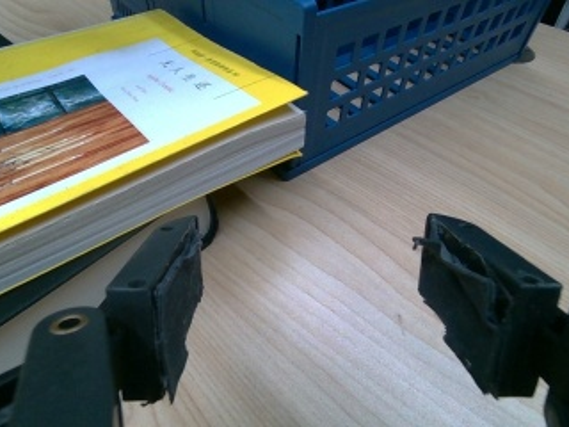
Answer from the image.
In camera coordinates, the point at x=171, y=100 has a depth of 6.5 inches.
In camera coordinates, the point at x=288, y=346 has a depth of 6.3 inches.
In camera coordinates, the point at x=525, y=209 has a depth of 8.6 inches.
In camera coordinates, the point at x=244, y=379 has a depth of 5.9 inches.
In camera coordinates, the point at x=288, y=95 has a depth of 6.4 inches.
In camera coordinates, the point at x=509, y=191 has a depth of 9.0 inches.
